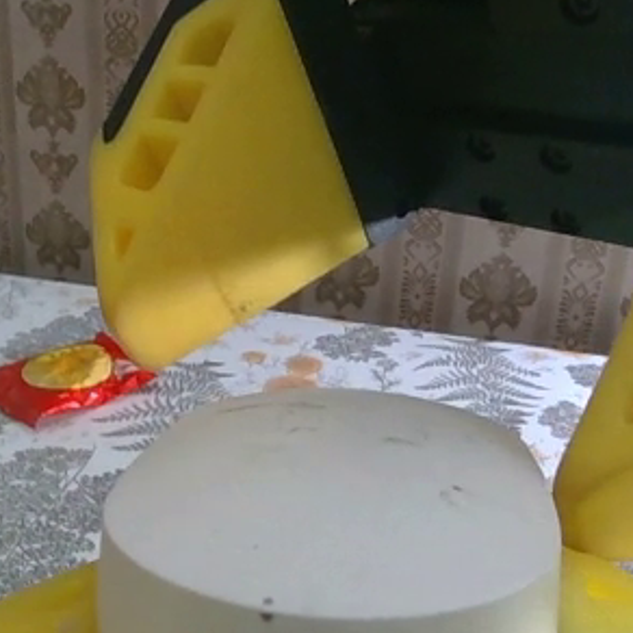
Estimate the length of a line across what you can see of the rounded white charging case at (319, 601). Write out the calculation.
Real size ≈ 3.5 cm
Edges: (98, 601), (556, 601)
Apparent size = 556 - 98 = 458 px
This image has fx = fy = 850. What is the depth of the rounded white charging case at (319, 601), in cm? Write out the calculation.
Distance from the camera = focal length · real size / apparent size = 850 · 3.5 / 458 = 6.5 cm
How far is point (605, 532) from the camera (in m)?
0.083
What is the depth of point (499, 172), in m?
0.164
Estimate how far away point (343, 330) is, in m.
0.708
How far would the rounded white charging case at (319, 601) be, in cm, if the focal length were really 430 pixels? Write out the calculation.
Distance from the camera = focal length · real size / apparent size = 430 · 3.5 / 458 = 3.3 cm
